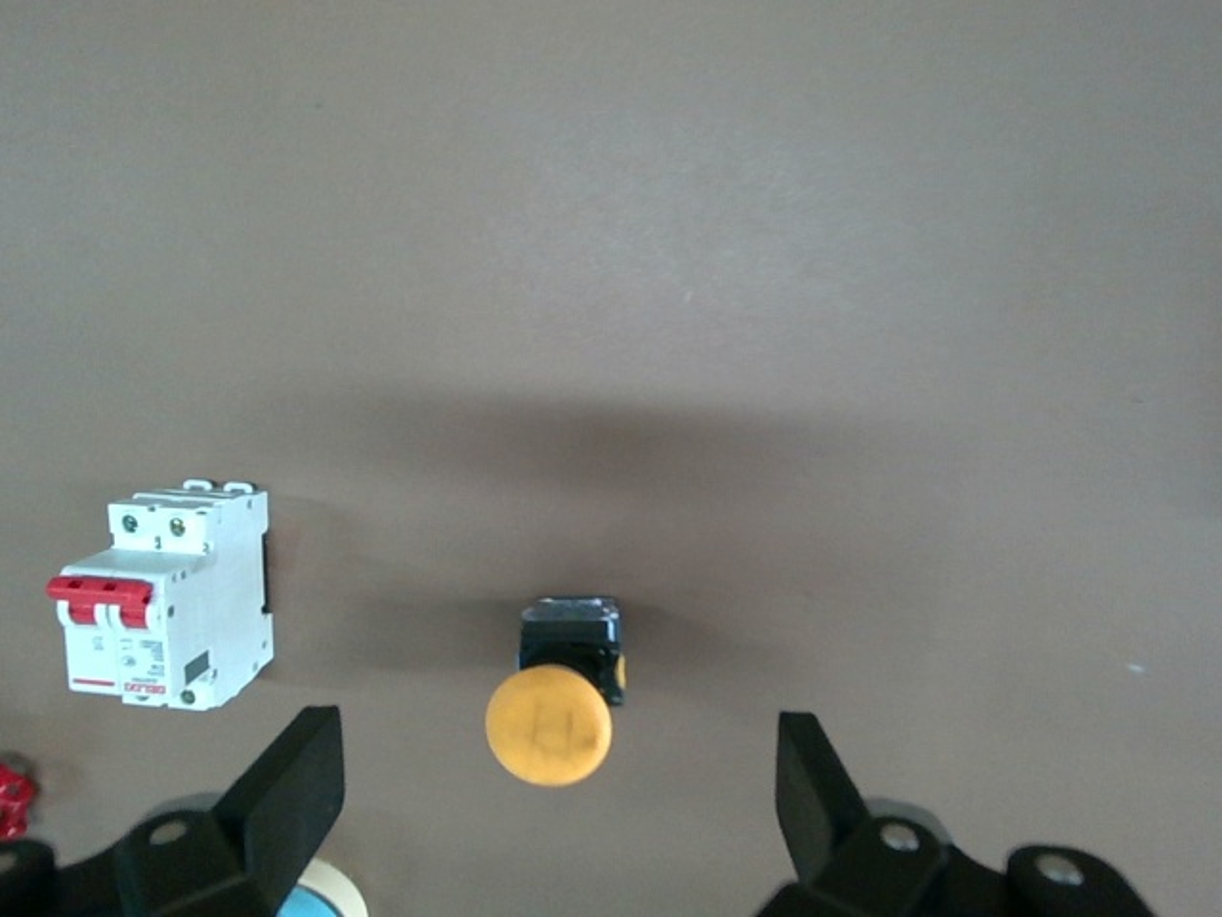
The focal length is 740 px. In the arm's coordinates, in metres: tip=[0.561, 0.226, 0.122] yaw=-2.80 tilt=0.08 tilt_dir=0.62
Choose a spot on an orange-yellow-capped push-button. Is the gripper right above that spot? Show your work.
Orange-yellow-capped push-button: at (554, 703)
Spot straight below the gripper: (610, 564)
Gap right in the picture ≈ -0.012 m
Gap up in the picture ≈ -0.023 m
Picture right, in the arm's axes = (cos(yaw), sin(yaw)) = (cos(-2.80), sin(-2.80)) = (-0.942, -0.335)
Picture up, in the arm's axes = (-sin(yaw), cos(yaw)) = (0.335, -0.942)
Move = gap right · picture right + gap up · picture up = -0.012 · (-0.942, -0.335) + (-0.023) · (0.335, -0.942) = (0.004, 0.026) m
Goal = tip + move = (0.561, 0.226) + (0.004, 0.026) = (0.565, 0.252) m
Distance to move = √(0.004² + 0.026²) = 0.026 m
Lined up (within 0.02 m)? 0.026 ≥ 0.02, so no
